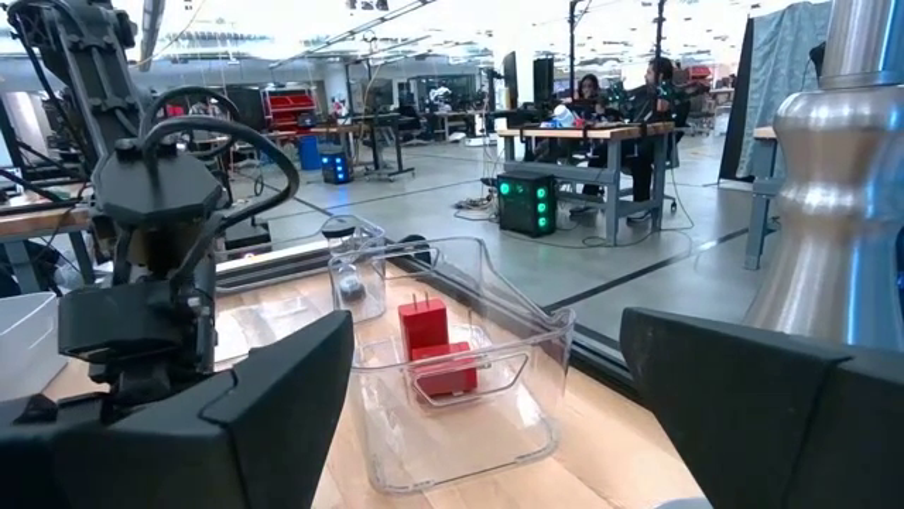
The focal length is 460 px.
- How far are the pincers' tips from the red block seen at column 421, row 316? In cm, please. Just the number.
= 36.3
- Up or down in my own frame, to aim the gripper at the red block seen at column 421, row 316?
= down
